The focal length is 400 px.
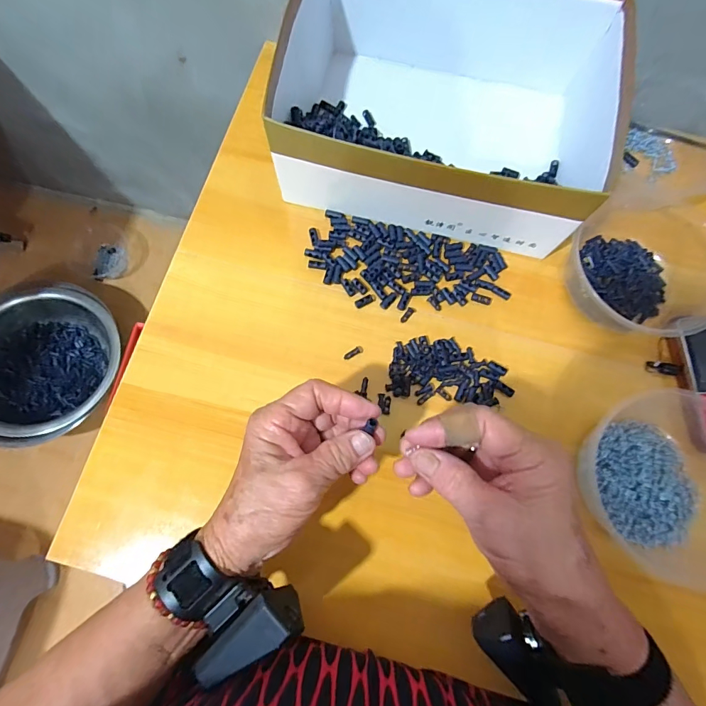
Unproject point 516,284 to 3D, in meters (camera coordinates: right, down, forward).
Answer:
(0.167, -0.070, 0.408)

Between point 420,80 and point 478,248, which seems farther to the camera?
point 420,80

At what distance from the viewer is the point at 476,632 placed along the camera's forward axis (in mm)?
279

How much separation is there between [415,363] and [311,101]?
0.32 meters

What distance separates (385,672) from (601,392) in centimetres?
29.9

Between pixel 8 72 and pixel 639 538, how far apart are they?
108.5 cm

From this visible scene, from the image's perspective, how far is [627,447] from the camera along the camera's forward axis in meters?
0.35

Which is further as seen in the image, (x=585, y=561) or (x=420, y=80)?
(x=420, y=80)

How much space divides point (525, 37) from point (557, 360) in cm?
35.5

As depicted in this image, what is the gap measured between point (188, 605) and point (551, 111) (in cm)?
58.6

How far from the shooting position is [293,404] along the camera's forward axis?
0.27 m

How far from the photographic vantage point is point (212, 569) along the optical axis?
24.4cm

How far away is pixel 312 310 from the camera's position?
39.6 centimetres

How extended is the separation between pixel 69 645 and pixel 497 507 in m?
0.27

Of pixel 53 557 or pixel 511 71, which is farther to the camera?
pixel 511 71

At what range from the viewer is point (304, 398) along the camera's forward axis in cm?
27.3

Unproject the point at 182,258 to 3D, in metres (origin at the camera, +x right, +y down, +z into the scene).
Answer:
(-0.173, -0.096, 0.404)

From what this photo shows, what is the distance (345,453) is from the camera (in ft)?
0.88

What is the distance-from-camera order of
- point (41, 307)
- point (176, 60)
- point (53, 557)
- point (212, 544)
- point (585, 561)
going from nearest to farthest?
1. point (585, 561)
2. point (212, 544)
3. point (53, 557)
4. point (176, 60)
5. point (41, 307)

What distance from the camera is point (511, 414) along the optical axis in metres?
0.37

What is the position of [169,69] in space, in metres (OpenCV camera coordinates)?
(-0.259, -0.401, 0.562)

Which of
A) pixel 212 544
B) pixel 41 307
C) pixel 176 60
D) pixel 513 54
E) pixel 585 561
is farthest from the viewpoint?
pixel 41 307

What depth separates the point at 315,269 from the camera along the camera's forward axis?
0.41 meters
